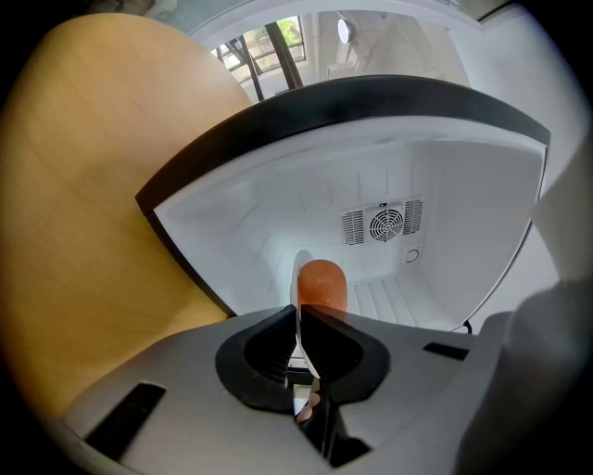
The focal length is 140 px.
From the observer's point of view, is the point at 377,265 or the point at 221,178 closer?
the point at 221,178

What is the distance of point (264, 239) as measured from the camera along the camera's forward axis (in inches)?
9.74

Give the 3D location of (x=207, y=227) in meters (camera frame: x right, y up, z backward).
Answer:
(-0.093, 0.009, -0.129)

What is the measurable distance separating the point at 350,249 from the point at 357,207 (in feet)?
0.359

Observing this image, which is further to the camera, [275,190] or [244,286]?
[275,190]

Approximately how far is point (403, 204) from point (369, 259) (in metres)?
0.161

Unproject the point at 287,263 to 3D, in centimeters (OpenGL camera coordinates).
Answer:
(-2.4, -6.7, -33.8)

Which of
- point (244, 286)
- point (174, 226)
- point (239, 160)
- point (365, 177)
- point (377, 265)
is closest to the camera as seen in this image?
point (239, 160)

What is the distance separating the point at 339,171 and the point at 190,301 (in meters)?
0.310

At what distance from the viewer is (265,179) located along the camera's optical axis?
254 mm

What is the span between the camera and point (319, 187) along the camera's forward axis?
0.260m

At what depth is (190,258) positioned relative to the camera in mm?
115

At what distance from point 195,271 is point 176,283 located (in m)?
0.048

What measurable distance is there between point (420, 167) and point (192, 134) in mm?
425

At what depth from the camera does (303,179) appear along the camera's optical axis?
0.830 ft

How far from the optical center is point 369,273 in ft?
1.210

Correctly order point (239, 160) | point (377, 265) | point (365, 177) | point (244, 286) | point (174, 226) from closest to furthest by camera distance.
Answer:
point (239, 160) < point (174, 226) < point (244, 286) < point (365, 177) < point (377, 265)

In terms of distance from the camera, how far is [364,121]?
0.159 feet

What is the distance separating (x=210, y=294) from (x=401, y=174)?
0.372 meters

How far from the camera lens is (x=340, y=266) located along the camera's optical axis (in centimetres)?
36.9

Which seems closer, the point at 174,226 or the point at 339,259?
the point at 174,226

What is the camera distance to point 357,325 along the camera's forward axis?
70 mm

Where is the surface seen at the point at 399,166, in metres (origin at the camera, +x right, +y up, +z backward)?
(0.196, 0.135, -0.218)
